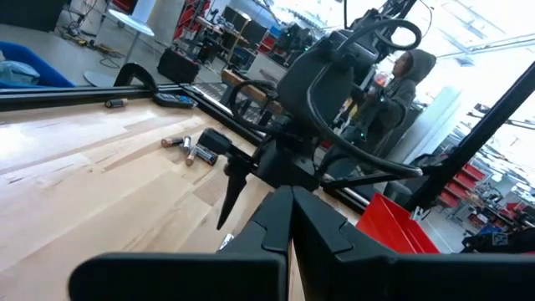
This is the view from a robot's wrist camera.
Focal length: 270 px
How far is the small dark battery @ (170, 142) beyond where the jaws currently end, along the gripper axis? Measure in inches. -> Along where the gripper points, the separation between its tips and the small dark battery @ (170, 142) is 14.7 inches.
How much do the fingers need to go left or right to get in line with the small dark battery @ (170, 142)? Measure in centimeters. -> Seen from the wrist camera, the small dark battery @ (170, 142) is offset from the fingertips by 19.2 centimeters to the left.
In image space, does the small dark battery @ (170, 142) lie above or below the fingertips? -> The small dark battery @ (170, 142) appears above the fingertips in the 2D image.
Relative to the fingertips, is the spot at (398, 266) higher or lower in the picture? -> In the picture, the spot at (398, 266) appears lower than the fingertips.
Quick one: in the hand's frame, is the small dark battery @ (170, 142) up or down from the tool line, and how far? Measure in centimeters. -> The TCP, moving up or down in the gripper's own frame to center on the small dark battery @ (170, 142), needs to go 9.5 centimeters down.
